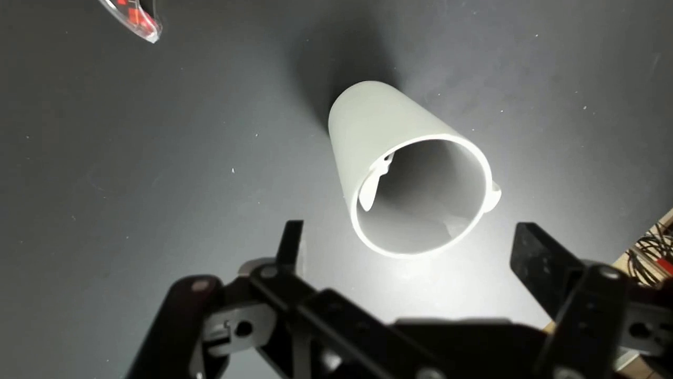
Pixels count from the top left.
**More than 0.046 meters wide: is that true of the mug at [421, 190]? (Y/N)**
Y

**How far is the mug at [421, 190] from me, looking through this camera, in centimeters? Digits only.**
28.3

